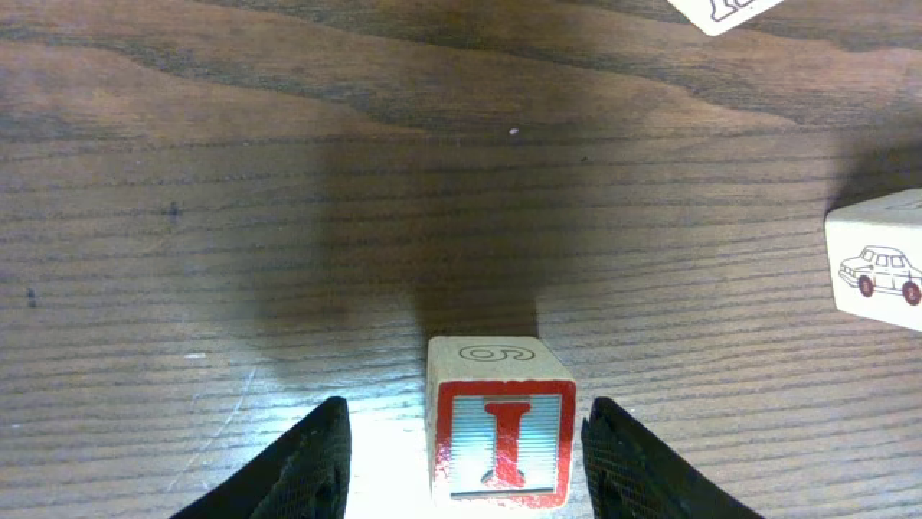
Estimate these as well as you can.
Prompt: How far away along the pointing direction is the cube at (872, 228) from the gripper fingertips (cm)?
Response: 3.9

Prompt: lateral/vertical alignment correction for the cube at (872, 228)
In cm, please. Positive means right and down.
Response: [+10.5, -2.8]

